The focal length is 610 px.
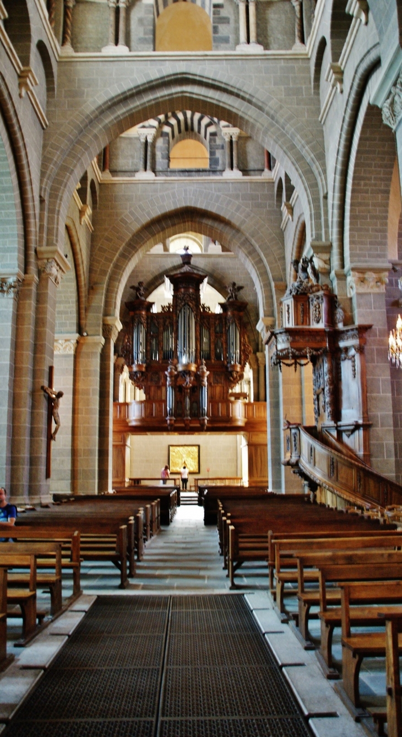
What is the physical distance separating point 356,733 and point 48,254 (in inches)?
409

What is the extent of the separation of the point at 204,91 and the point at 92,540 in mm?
10346

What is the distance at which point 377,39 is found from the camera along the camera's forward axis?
8984 millimetres

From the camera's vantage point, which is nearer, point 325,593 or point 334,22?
point 325,593

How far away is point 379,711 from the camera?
2.92m

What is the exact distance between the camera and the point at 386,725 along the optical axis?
9.56 ft

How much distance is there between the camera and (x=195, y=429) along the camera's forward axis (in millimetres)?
21312

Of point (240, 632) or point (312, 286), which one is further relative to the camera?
point (312, 286)

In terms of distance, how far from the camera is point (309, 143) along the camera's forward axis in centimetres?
1277

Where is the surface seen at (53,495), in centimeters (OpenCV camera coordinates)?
(-320, 277, 1320)

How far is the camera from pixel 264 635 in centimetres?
443

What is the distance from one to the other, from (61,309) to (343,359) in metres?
8.27

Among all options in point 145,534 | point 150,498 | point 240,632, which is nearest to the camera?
point 240,632

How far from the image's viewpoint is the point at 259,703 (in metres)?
3.22

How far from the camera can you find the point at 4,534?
5402mm

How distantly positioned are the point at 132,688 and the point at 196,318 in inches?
744

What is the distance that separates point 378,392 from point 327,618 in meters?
7.81

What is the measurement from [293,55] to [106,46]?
13.5 feet

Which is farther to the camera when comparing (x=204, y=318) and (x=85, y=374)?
(x=204, y=318)

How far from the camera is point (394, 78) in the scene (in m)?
6.95

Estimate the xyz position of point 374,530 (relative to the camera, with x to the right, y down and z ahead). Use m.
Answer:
(1.59, 1.48, 5.56)

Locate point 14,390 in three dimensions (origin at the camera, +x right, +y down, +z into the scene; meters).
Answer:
(-3.41, 0.41, 11.10)

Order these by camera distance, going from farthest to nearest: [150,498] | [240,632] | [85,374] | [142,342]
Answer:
[142,342] > [85,374] > [150,498] > [240,632]
